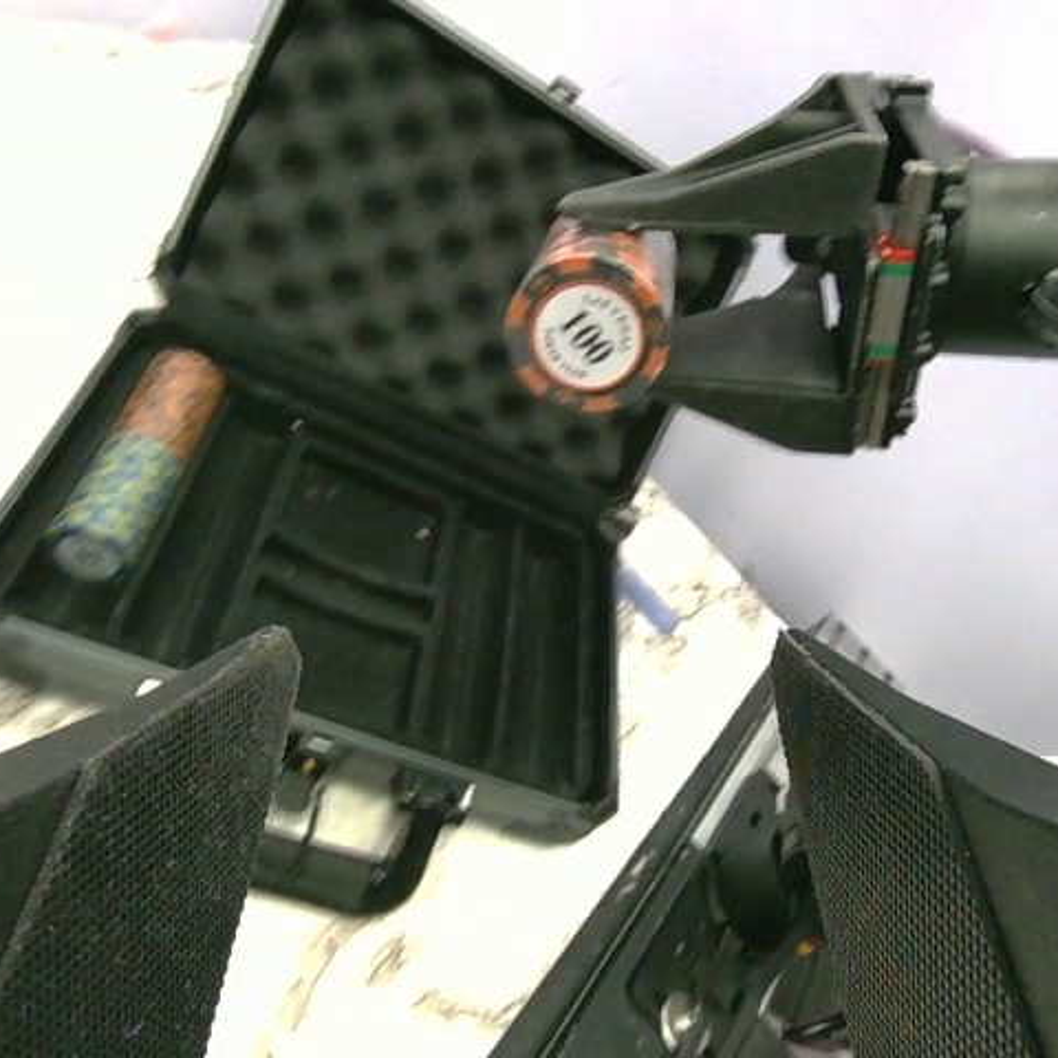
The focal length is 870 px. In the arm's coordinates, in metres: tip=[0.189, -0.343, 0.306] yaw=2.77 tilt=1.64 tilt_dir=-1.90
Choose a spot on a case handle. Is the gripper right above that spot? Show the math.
Case handle: at (296, 869)
Where the gripper would land: (148, 1042)
Error right in the image ≈ 0.036 m
Error up in the image ≈ 0.068 m
Image right, in the arm's axes = (cos(yaw), sin(yaw)) = (cos(2.77), sin(2.77)) = (-0.932, 0.363)
Image up, in the arm's axes = (-sin(yaw), cos(yaw)) = (-0.363, -0.932)
Move = error right × image right + error up × image up = 0.036 × (-0.932, 0.363) + 0.068 × (-0.363, -0.932) = (-0.058, -0.050) m
Goal = tip + move = (0.189, -0.343) + (-0.058, -0.050) = (0.131, -0.393) m
Distance to move = √((-0.058)² + (-0.050)²) = 0.077 m
Lined up (within 0.02 m)? 0.077 ≥ 0.02, so no
